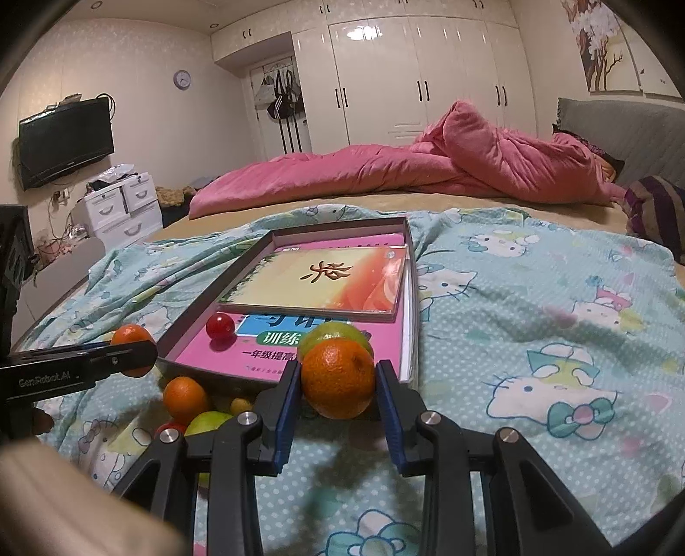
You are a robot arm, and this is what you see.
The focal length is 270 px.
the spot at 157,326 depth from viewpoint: 0.290 metres
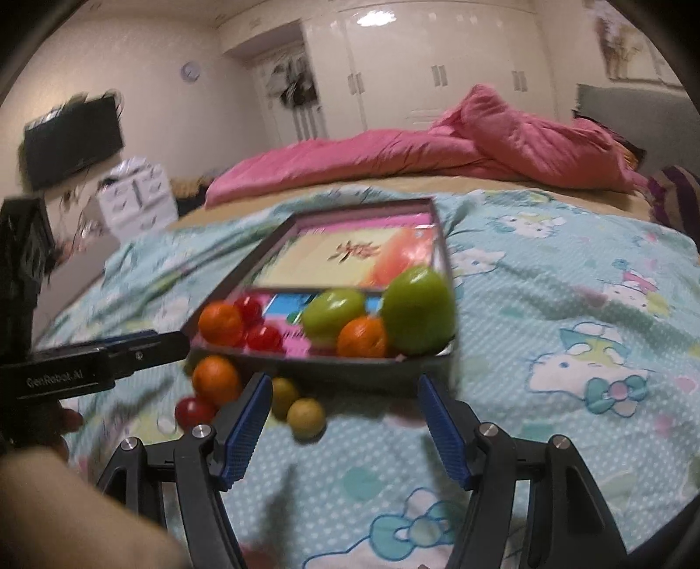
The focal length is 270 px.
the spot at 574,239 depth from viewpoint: 0.250 metres
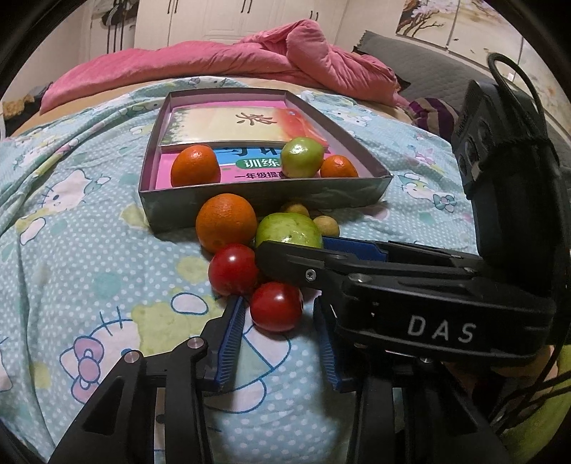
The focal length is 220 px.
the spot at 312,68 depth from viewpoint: 0.571 metres
